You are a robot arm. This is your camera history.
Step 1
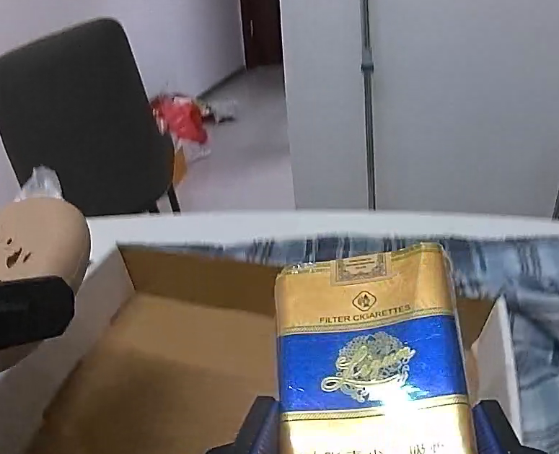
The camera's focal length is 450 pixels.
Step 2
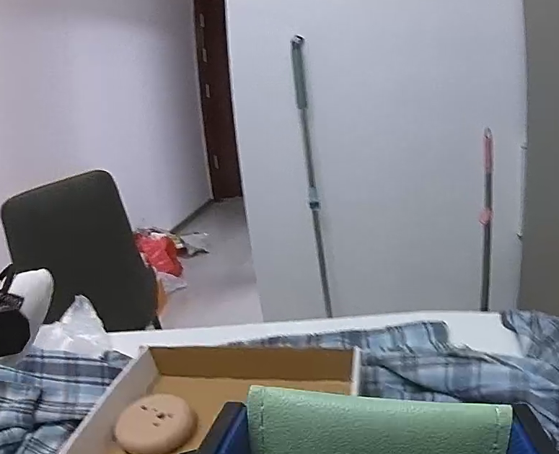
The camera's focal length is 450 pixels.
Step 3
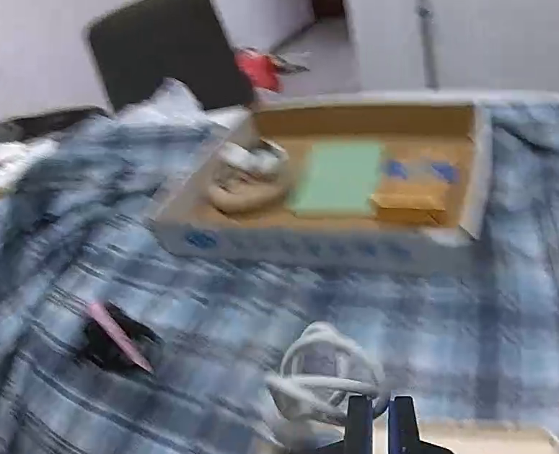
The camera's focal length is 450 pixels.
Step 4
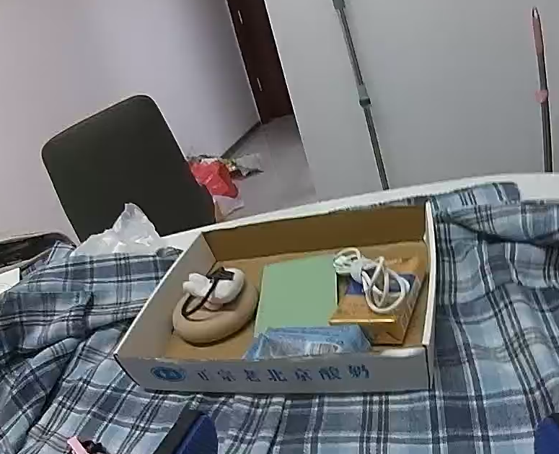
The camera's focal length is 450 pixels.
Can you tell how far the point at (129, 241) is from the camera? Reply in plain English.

About 54.3 cm.

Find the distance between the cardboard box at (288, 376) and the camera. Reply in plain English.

Around 27.5 cm.

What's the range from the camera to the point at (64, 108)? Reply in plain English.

208.0 cm from the camera.

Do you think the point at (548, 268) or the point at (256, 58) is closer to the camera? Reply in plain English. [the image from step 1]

The nearer one is the point at (548, 268).

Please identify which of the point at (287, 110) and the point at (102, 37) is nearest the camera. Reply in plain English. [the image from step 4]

The point at (102, 37) sits closer.

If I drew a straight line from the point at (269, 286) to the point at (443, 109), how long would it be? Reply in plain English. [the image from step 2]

~86.3 cm

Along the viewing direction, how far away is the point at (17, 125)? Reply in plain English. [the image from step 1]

Its depth is about 87.9 cm.

